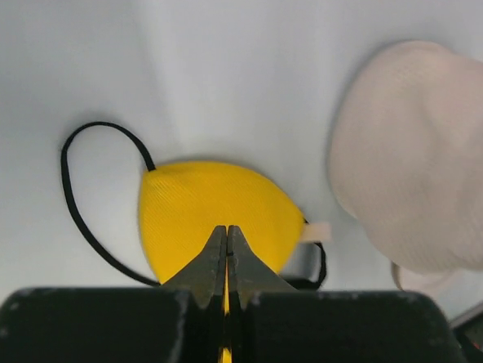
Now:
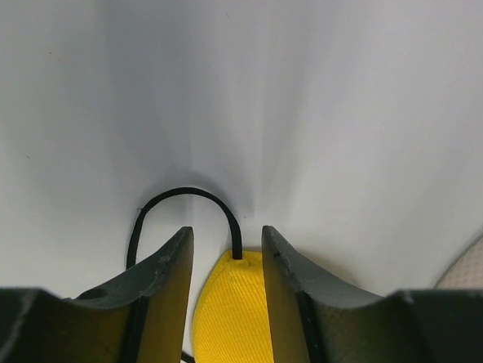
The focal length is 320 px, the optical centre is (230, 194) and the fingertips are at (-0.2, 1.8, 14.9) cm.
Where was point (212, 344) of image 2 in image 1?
[160, 242]
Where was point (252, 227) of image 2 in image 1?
[154, 145]
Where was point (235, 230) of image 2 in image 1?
[143, 150]
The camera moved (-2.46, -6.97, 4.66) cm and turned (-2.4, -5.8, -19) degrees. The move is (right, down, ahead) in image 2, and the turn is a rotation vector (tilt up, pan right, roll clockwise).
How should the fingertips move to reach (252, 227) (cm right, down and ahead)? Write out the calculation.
In image 1: (154, 145)
Lens distortion: small
Without the rotation = (154, 145) rotated by (2.4, 5.8, 19) degrees = (208, 116)
Disparity in y = 116 - 227 = -111 px
Pixels from centre = 116 - 194 = -78 px
Depth = (focal length * move down - pixels from centre * move ahead) / disparity = (320 * (-6.97) - (-78) * 4.66) / (-111) = (-2230.4 - (-363.48)) / (-111) = -1866.92 / (-111) = 16.8 cm
Right of the camera = (x - centre x) * depth / focal length = (252 - 230) * 16.8 / 320 = 1.2 cm
Down from the camera = (y - centre y) * depth / focal length = (227 - 194) * 16.8 / 320 = 1.7 cm
Offset = (right, down, depth) - fingertips = (1.2, 1.7, 16.8) - (-0.2, 1.8, 14.9) = (1.4, -0.1, 1.9) cm
Between the fingers? maybe
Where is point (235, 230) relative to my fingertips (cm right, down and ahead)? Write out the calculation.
In image 1: (143, 150)
Lens distortion: small
Without the rotation = (143, 150) rotated by (2.4, 5.8, 19) degrees = (197, 117)
Disparity in y = 117 - 230 = -113 px
Pixels from centre = 117 - 194 = -77 px
Depth = (focal length * move down - pixels from centre * move ahead) / disparity = (320 * (-6.97) - (-77) * 4.66) / (-113) = (-2230.4 - (-358.82)) / (-113) = -1871.58 / (-113) = 16.6 cm
Right of the camera = (x - centre x) * depth / focal length = (235 - 230) * 16.6 / 320 = 0.3 cm
Down from the camera = (y - centre y) * depth / focal length = (230 - 194) * 16.6 / 320 = 1.9 cm
Offset = (right, down, depth) - fingertips = (0.3, 1.9, 16.6) - (-0.2, 1.8, 14.9) = (0.5, 0.1, 1.7) cm
Between the fingers? maybe
